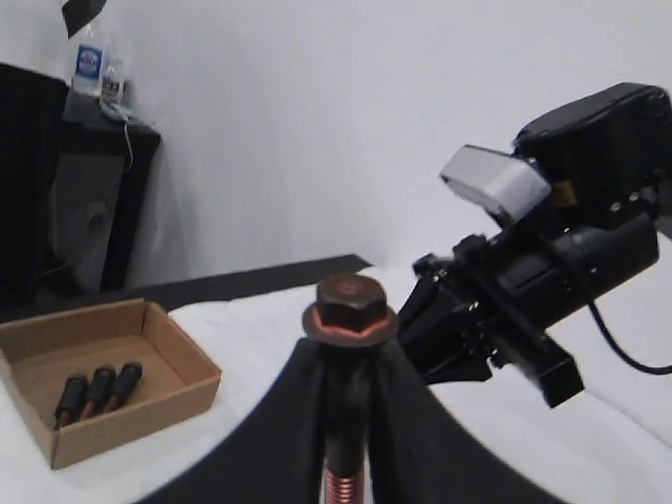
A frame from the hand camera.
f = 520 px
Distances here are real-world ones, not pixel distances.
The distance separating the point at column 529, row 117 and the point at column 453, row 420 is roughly 28.9 in.
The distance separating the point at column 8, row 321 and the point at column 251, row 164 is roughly 27.1 in.
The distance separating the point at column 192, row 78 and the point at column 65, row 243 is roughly 36.7 in.
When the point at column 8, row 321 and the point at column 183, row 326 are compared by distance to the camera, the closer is the point at column 8, row 321.
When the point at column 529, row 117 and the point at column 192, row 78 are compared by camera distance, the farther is the point at column 192, row 78.
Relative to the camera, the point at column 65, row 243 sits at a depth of 73.2 in.
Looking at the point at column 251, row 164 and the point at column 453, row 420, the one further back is the point at column 251, row 164.
